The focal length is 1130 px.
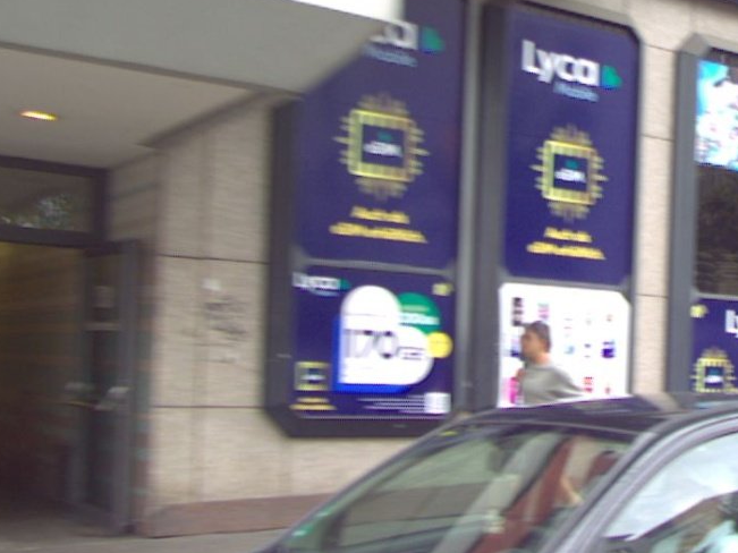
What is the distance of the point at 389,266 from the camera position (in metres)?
9.39

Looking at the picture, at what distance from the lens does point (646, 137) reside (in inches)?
425

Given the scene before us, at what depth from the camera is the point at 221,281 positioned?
9.07 metres

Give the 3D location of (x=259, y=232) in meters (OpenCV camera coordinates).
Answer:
(-0.82, -0.32, 9.18)

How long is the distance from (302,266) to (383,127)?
1.34 m

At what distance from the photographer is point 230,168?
30.0 ft

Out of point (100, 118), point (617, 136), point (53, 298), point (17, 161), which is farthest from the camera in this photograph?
point (53, 298)

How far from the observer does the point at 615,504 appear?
4.12m

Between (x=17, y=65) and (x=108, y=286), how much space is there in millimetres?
2944

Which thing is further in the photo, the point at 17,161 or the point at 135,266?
the point at 17,161

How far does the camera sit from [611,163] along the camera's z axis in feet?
34.2

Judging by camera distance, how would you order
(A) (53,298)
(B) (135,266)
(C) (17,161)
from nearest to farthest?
(B) (135,266) → (C) (17,161) → (A) (53,298)

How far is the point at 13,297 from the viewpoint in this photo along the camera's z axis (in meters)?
13.3

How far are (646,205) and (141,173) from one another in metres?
4.62

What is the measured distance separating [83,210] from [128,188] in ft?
1.92

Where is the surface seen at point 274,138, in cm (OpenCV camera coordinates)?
(-69, -102, 918)

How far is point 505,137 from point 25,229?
13.1ft

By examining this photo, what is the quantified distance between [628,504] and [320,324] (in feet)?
16.9

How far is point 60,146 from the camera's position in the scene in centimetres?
928

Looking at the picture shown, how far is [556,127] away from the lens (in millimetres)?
10144

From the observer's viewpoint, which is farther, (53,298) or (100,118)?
(53,298)

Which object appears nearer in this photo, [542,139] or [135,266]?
[135,266]

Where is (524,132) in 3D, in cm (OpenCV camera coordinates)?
(139, -123, 1003)
